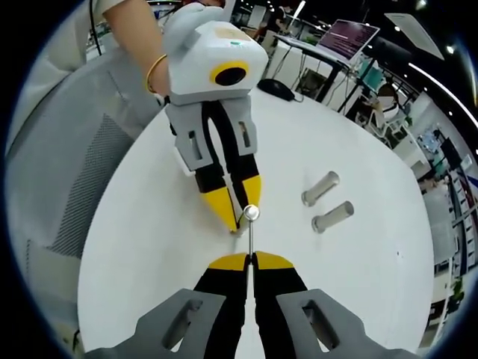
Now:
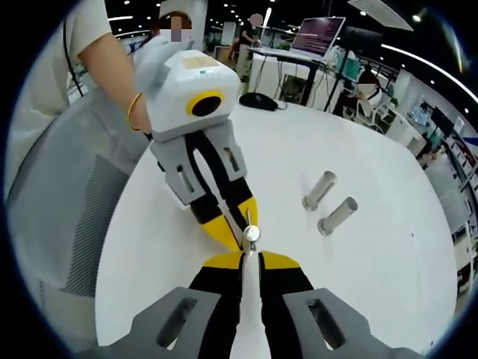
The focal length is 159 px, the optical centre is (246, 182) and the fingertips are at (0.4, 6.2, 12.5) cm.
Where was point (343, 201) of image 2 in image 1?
[341, 203]
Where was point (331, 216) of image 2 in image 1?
[327, 216]
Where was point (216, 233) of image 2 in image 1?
[216, 206]
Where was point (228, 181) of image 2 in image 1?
[238, 155]
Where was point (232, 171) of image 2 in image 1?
[243, 146]
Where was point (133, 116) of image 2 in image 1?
[152, 77]
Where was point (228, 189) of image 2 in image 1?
[235, 163]
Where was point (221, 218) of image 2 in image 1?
[224, 190]
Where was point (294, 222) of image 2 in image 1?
[291, 213]
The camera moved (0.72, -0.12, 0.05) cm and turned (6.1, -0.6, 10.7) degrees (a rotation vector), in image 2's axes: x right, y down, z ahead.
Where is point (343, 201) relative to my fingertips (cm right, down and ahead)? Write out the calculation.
Same point in image 1: (341, 203)
Lens distortion: too large to triangulate
Estimated depth: about 16.0 cm
Right of the camera: about 11.4 cm
Down from the camera: about 2.2 cm
From the fingertips = (right, down, depth) - fingertips = (11.4, 2.2, 16.0) - (0.4, 6.2, 12.5) = (11.0, -4.0, 3.5) cm
Between the fingers? no
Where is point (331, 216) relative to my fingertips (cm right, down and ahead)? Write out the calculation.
Same point in image 1: (327, 216)
Lens distortion: too large to triangulate
Estimated depth: about 17.7 cm
Right of the camera: about 10.8 cm
Down from the camera: about 4.3 cm
From the fingertips = (right, down, depth) - fingertips = (10.8, 4.3, 17.7) - (0.4, 6.2, 12.5) = (10.4, -1.9, 5.2) cm
Between the fingers? no
